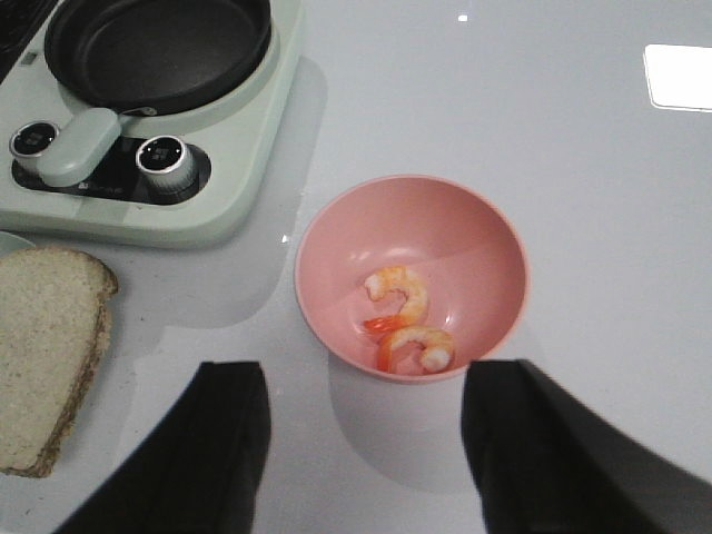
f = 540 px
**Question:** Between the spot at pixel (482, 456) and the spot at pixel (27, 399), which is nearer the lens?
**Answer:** the spot at pixel (482, 456)

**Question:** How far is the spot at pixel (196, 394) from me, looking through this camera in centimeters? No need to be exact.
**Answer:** approx. 10 cm

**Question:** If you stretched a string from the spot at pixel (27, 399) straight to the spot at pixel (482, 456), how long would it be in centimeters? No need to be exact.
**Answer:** approx. 32 cm

